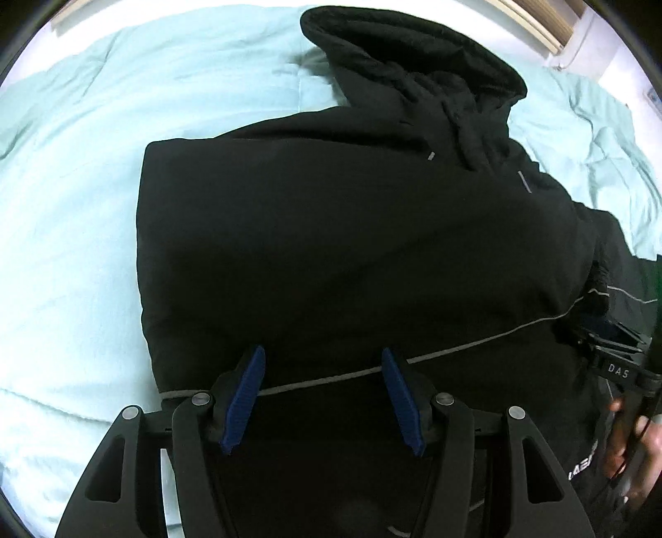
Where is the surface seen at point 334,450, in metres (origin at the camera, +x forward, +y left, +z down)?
(0.102, -0.004, 0.080)

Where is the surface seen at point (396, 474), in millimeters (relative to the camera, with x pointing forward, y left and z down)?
(97, -35, 97)

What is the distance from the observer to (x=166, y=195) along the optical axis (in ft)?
0.39

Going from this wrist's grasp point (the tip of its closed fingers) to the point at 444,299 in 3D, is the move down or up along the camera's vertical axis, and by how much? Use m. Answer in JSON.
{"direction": "up", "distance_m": 0.024}

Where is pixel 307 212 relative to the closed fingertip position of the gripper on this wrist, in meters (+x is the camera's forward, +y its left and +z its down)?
(0.001, 0.010, -0.071)

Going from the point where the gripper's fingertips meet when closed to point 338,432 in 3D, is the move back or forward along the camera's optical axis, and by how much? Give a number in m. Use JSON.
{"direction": "back", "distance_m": 0.024}

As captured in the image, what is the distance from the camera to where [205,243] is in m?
0.12

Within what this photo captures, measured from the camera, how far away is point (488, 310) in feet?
0.45

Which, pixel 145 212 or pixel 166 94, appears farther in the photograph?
pixel 166 94

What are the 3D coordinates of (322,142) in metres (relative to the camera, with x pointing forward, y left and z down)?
(0.156, 0.003, -0.094)

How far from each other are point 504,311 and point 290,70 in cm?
31.3

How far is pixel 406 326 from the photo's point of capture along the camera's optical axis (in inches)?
5.03

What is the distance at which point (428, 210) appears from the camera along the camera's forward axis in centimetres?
15.0

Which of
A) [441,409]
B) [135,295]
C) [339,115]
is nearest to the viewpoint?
[441,409]

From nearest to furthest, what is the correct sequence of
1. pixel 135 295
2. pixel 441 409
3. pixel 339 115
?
1. pixel 441 409
2. pixel 135 295
3. pixel 339 115

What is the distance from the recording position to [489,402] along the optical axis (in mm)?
118

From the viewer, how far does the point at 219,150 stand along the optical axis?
0.14 m

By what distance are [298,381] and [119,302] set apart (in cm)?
10.4

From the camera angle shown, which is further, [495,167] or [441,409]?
[495,167]

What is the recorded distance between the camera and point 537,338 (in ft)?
0.45

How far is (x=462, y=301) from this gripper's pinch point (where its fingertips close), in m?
0.08

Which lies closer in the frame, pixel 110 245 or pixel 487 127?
pixel 110 245

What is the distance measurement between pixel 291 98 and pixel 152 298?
204 mm

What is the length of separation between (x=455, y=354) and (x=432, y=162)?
5.52 inches

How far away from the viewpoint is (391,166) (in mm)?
157

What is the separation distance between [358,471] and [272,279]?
0.341ft

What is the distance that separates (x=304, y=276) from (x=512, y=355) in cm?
14.3
